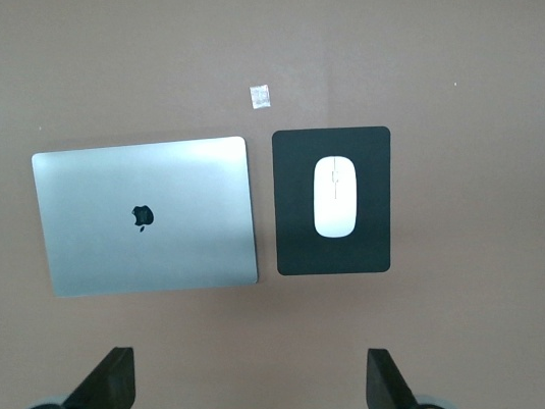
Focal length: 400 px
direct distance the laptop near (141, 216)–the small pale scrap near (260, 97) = 23.6 cm
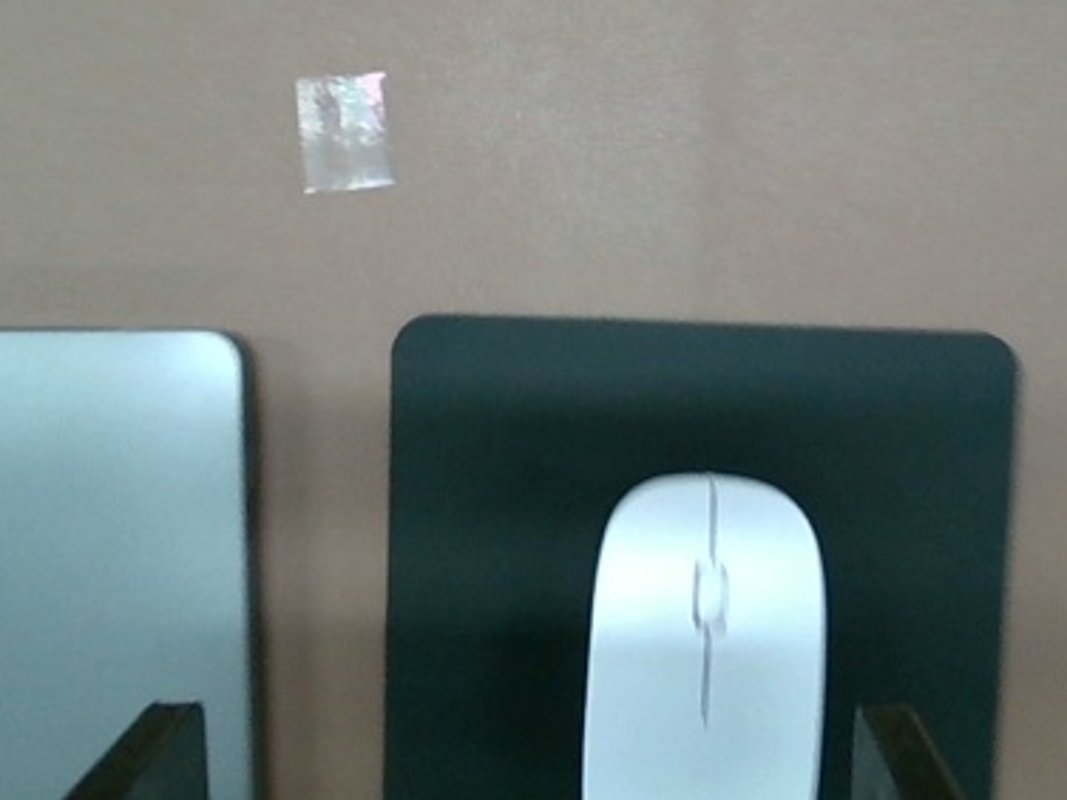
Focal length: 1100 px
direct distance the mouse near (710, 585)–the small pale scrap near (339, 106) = 15.4 cm
